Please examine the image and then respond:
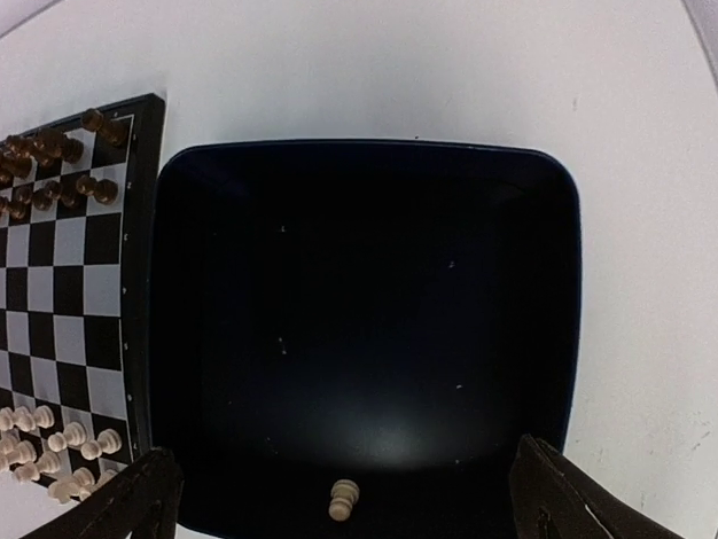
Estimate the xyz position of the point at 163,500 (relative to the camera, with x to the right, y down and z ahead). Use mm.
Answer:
(-49, 59, 80)

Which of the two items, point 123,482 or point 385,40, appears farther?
point 385,40

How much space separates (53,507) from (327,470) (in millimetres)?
260

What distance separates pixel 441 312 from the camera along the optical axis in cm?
19.9

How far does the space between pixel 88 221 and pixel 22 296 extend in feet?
0.291

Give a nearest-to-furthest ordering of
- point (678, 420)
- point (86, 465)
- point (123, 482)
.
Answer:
point (123, 482) < point (678, 420) < point (86, 465)

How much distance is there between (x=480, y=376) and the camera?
19.5 centimetres

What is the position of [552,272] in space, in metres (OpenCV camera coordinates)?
(0.085, 0.001, 0.160)

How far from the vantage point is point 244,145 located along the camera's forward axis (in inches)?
6.04

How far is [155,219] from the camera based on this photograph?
0.159 m

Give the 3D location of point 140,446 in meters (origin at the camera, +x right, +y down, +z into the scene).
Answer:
(-0.133, 0.109, 0.199)

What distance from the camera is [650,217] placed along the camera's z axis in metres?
0.191

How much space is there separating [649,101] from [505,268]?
6.20 inches

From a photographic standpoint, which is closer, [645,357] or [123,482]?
[123,482]

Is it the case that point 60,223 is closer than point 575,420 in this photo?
No

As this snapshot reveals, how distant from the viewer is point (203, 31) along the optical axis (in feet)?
0.737

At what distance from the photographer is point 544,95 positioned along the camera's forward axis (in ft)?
0.657

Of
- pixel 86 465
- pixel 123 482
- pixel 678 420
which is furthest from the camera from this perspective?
pixel 86 465

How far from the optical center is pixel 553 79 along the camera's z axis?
0.200 meters

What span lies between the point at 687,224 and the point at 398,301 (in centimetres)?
19.2

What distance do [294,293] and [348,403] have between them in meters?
0.065

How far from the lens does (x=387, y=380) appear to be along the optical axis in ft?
0.657

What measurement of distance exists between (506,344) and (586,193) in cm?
9.7
